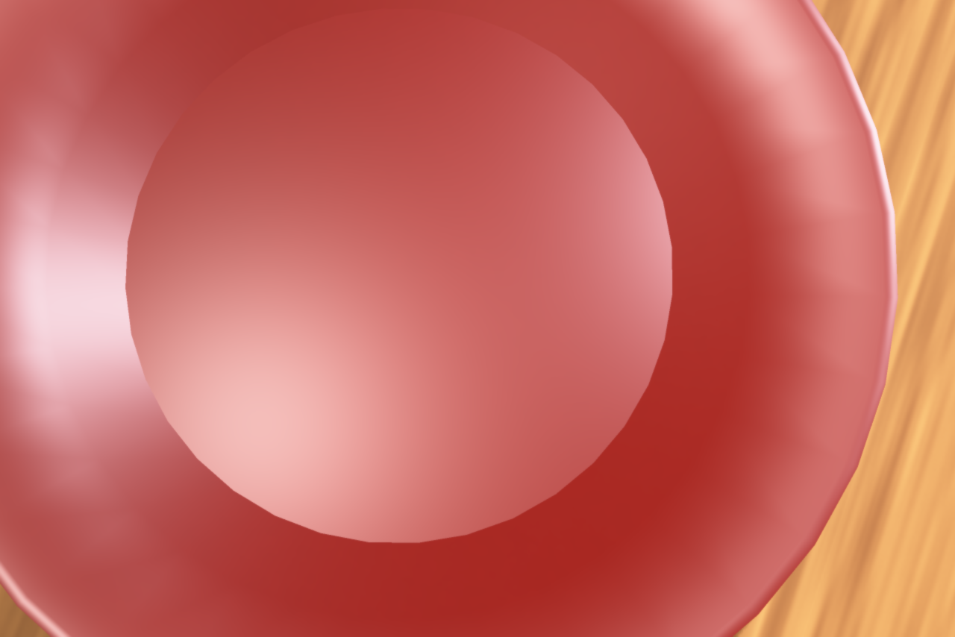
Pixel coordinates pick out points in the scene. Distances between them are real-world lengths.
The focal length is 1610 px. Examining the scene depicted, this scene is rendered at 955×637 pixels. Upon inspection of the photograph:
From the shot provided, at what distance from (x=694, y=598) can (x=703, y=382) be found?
0.050 meters

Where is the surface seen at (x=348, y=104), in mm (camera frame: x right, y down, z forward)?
(-30, -50, 378)

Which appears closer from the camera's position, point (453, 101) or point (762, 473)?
point (762, 473)

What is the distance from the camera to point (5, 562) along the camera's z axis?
34.1 centimetres

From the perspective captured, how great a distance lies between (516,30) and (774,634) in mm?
152

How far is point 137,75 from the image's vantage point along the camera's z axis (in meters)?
0.375

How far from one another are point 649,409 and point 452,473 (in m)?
0.047

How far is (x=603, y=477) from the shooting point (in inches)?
14.22

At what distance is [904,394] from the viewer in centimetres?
37.0

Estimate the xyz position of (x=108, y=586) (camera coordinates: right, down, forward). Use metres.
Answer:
(-0.079, 0.057, 0.345)

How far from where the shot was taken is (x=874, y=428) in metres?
0.369

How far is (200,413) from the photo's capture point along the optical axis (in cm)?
36.5

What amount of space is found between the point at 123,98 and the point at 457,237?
8.4 centimetres

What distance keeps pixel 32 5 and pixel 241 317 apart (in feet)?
0.279

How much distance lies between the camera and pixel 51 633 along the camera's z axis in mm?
338

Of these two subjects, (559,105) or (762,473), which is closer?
(762,473)

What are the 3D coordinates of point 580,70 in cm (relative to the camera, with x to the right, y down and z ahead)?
(2.4, -5.8, 38.0)

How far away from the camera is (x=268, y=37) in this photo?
38.1 centimetres

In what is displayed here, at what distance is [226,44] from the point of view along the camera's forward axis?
37.9 centimetres

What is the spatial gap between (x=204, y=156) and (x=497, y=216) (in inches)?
2.75
